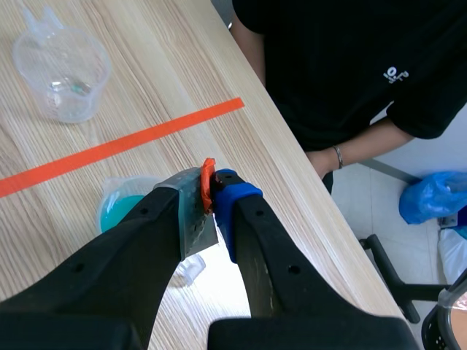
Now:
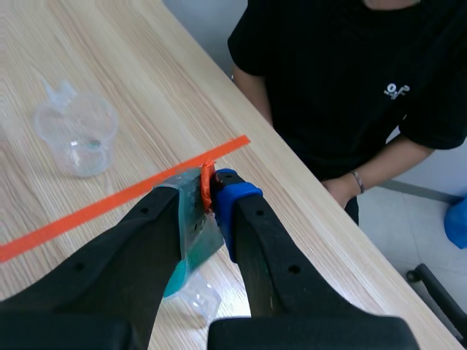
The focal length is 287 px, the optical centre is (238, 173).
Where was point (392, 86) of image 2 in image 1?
[392, 70]
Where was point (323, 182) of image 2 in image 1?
[307, 154]
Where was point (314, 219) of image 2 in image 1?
[296, 192]
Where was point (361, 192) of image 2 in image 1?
[339, 167]
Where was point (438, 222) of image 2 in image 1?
[395, 199]
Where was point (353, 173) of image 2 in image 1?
[335, 148]
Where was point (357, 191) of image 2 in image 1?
[335, 166]
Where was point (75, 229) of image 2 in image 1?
[56, 179]
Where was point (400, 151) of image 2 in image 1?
[383, 133]
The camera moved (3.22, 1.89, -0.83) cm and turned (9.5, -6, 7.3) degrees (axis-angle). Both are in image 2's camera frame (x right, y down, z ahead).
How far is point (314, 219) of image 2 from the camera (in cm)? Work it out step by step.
Same point in image 1: (296, 192)
Lens distortion: small
Corrected for the turn = (296, 192) rotated by (-9.5, 6, -7.3) degrees = (335, 232)
Shift in x = 335 - 314 = 21 px
Pixels from centre = 335 - 238 = 97 px
Depth = (focal length * move right - pixels from centre * move ahead) / shift = (287 * 3.22 - 97 * (-0.83)) / 21 = (924.14 - (-80.51)) / 21 = 1004.65 / 21 = 47.8 cm
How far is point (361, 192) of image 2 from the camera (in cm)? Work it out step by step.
Same point in image 1: (339, 167)
Lens distortion: small
Corrected for the turn = (339, 167) rotated by (-9.5, 6, -7.3) degrees = (376, 200)
Shift in x = 376 - 361 = 15 px
Pixels from centre = 376 - 238 = 138 px
Depth = (focal length * move right - pixels from centre * move ahead) / shift = (287 * 3.22 - 138 * (-0.83)) / 15 = (924.14 - (-114.54)) / 15 = 1038.68 / 15 = 69.2 cm
